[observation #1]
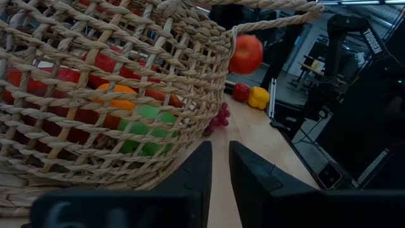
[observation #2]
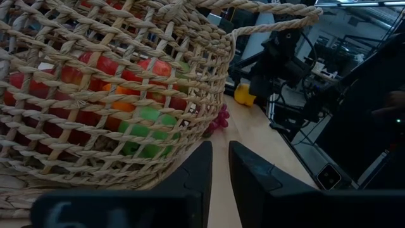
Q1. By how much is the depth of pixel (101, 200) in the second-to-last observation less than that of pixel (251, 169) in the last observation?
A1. 39 mm

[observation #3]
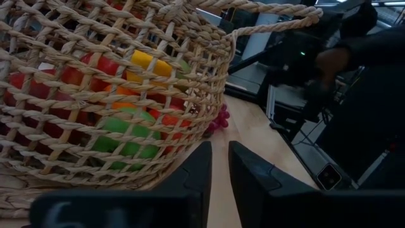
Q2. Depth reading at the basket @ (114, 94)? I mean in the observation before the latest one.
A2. 185 mm

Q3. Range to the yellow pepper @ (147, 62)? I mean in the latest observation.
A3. 199 mm

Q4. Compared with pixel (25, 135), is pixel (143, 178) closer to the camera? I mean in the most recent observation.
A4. No

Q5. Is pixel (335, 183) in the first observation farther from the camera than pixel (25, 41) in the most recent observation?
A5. Yes

